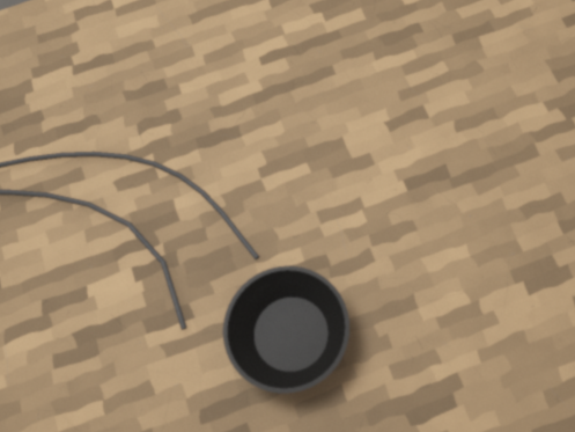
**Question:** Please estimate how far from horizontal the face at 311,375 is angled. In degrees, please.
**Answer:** 62 degrees.

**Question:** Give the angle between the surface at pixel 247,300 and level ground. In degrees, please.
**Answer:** 63 degrees.

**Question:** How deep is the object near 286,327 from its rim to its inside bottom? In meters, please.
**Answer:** 0.020 m.

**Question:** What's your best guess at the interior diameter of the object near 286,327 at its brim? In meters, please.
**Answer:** 0.061 m.

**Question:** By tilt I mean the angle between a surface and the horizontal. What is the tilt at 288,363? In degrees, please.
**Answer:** 0 degrees.

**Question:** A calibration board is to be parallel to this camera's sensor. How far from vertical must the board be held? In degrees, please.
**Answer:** 69 degrees.

